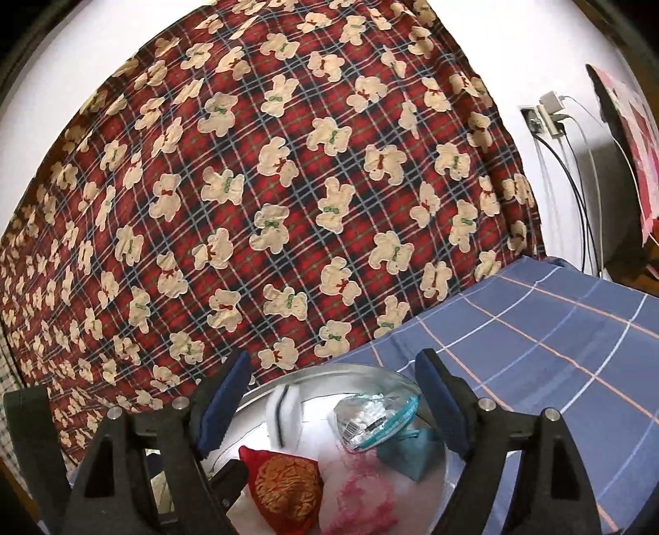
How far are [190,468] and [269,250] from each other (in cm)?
35.1

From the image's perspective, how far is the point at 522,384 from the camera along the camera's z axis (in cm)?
18.6

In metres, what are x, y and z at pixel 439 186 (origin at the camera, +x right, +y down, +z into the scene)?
(0.182, -0.166, 0.382)

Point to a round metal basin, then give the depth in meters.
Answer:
[330,368], 0.276 meters

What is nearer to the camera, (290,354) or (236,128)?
(236,128)

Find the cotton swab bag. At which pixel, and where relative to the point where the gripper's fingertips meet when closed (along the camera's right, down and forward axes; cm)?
(375, 420), offset (3.2, 6.8, 4.2)

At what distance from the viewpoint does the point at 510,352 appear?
0.235m

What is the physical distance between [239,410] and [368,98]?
501 millimetres

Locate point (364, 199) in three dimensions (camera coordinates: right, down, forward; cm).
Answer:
(5.0, -13.1, 37.7)

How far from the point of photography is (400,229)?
1.276ft

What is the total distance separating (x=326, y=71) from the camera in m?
0.322

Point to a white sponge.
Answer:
(284, 412)

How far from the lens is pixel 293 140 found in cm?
34.2

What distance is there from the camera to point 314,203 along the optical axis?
37.5 cm

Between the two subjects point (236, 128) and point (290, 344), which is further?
point (290, 344)

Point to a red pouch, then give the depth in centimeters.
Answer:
(288, 490), 14.1 centimeters

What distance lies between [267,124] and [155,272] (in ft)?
0.990

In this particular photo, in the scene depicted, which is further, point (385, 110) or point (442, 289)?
point (442, 289)

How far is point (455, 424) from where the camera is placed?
0.226 feet

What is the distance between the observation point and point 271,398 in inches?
11.27

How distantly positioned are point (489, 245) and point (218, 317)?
0.499 metres
